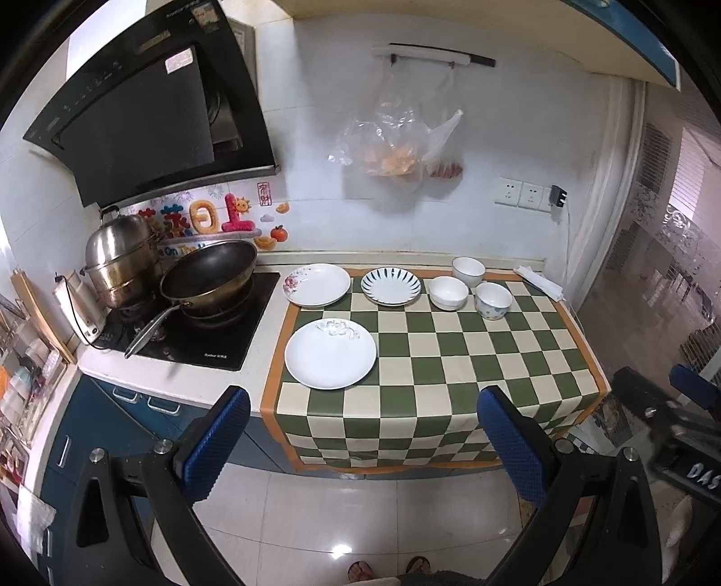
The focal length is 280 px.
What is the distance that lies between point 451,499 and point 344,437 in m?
0.815

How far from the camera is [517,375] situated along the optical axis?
0.587 meters

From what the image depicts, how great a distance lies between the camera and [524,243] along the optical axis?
0.865 meters

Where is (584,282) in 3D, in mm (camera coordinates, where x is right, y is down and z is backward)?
(797, -81, -753)

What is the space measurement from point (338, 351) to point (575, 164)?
971 millimetres

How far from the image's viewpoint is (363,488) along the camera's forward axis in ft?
3.365

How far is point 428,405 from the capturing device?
545 millimetres

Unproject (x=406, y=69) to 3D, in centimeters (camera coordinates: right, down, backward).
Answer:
(11.4, -59.5, -50.5)

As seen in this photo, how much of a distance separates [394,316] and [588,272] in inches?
28.33

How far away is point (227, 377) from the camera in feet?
1.956

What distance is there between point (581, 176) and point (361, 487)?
59.54 inches

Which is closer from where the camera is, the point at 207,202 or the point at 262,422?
the point at 262,422

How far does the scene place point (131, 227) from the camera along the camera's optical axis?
2.027 ft

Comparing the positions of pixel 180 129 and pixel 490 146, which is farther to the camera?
pixel 490 146

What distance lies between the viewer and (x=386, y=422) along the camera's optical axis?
0.532m

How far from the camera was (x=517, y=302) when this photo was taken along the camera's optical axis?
78.8cm

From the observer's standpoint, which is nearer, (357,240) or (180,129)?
(180,129)

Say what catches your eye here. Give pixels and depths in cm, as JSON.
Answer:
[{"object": "green-and-cream checked cloth", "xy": [455, 356], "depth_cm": 64.4}, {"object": "plain white bowl", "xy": [448, 293], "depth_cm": 76.7}, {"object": "dark wok", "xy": [208, 273], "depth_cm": 78.8}, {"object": "blue-striped plate", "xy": [392, 286], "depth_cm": 85.2}, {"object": "pink flower", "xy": [290, 285], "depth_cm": 84.9}, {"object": "patterned bowl", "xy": [492, 300], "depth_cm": 73.4}]
